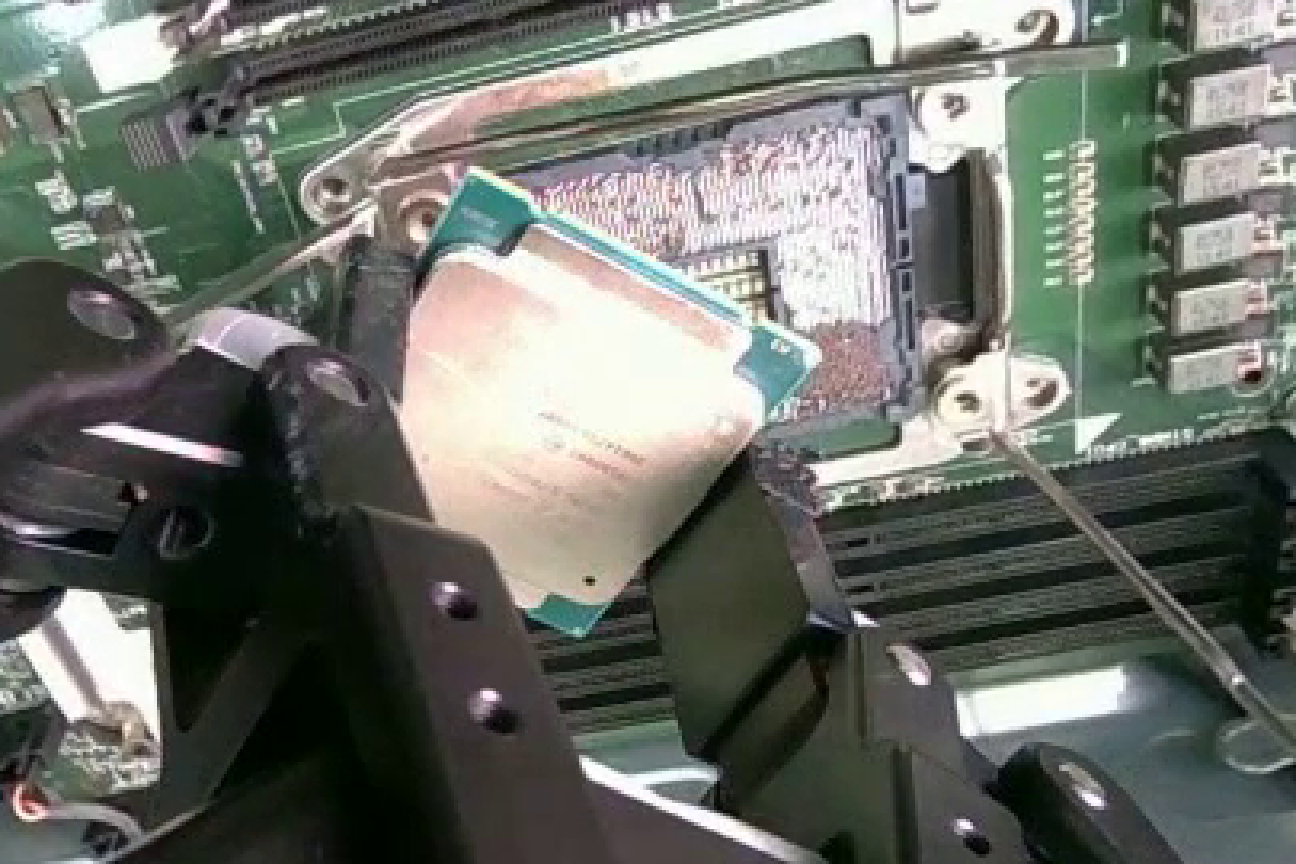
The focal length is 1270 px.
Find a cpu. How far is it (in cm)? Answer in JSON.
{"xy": [590, 398], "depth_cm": 14.4}
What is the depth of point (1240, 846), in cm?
19.9
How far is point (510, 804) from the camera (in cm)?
7.3
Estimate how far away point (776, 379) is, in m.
0.144
